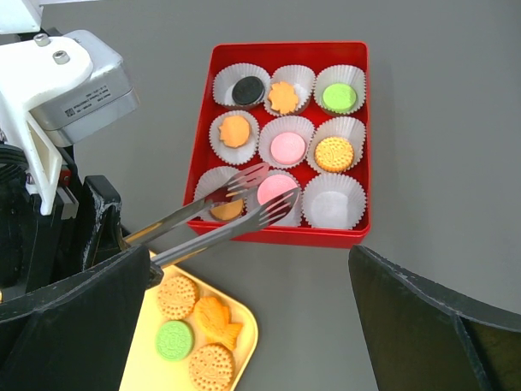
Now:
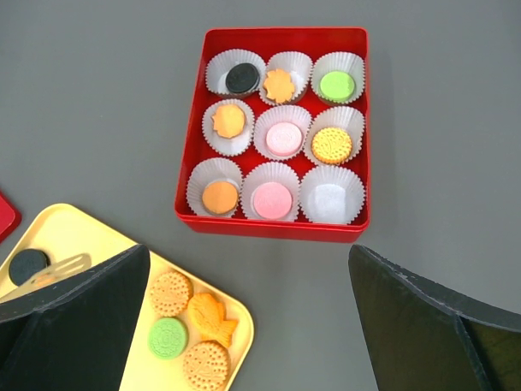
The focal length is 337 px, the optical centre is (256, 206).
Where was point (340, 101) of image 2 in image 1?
[341, 112]
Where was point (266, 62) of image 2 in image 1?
[271, 75]
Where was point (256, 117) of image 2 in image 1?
[261, 127]
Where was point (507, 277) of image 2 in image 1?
[508, 282]
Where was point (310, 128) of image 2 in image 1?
[313, 138]
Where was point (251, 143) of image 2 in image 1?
[256, 152]
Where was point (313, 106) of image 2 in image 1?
[316, 117]
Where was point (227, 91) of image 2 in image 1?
[233, 103]
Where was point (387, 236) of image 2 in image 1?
[388, 242]
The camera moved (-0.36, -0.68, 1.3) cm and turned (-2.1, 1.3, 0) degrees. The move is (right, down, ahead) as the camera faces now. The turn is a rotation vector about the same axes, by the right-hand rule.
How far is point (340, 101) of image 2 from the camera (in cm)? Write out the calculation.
In image 1: (341, 112)
Lens distortion: small
With the camera's turn undone = (341, 112) rotated by (2.1, -1.3, 0) degrees = (334, 99)
Parallax in x = 334 − 340 = -6 px, too small to triangulate
Estimated depth ≈ 42.1 cm
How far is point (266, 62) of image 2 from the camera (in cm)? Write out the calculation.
In image 1: (271, 75)
Lens distortion: small
With the camera's turn undone = (271, 75) rotated by (2.1, -1.3, 0) degrees = (264, 61)
Parallax in x = 264 − 266 = -2 px, too small to triangulate
Estimated depth ≈ 45.7 cm
